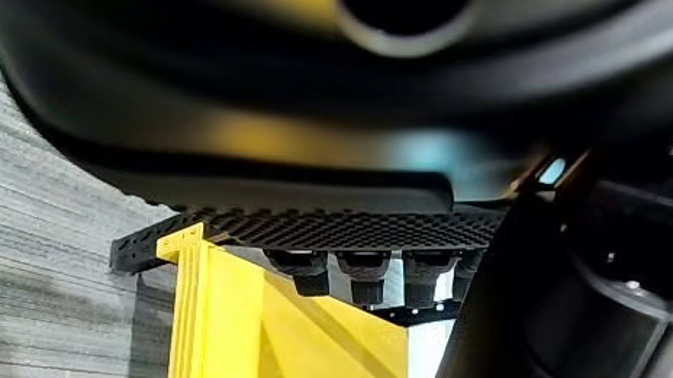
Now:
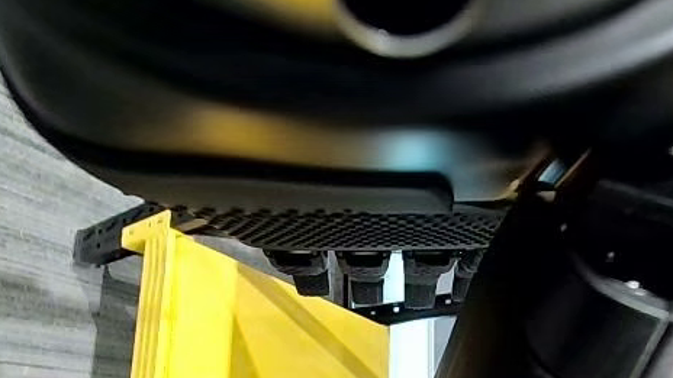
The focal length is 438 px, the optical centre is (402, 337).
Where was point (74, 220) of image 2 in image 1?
[110, 231]
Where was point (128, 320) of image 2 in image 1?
[161, 326]
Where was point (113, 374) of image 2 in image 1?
[148, 377]
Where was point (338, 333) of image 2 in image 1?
[359, 336]
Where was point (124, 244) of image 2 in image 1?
[158, 254]
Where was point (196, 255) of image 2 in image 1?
[227, 265]
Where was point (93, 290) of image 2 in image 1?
[128, 297]
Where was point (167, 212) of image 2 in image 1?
[198, 224]
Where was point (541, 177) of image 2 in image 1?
on the gripper
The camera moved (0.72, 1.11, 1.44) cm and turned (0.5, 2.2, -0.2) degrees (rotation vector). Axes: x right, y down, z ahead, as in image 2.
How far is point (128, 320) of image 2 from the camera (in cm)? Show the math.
In image 1: (161, 326)
Lens distortion: small
Corrected for the turn = (161, 326) rotated by (-0.5, -2.2, 0.2) degrees = (139, 329)
Parallax in x = 139 - 128 = 11 px
Pixels from centre = 139 - 402 = -263 px
Depth = (focal length * move right - pixels from centre * move ahead) / parallax = (438 * 0.72 - (-263) * 1.44) / 11 = (315.36 - (-378.72)) / 11 = 694.08 / 11 = 63.1 cm
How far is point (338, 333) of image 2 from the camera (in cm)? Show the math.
In image 1: (359, 336)
Lens distortion: small
Corrected for the turn = (359, 336) rotated by (-0.5, -2.2, 0.2) degrees = (342, 340)
Parallax in y = 340 - 333 = 7 px, too small to triangulate
Depth by eye ~ 73.8 cm
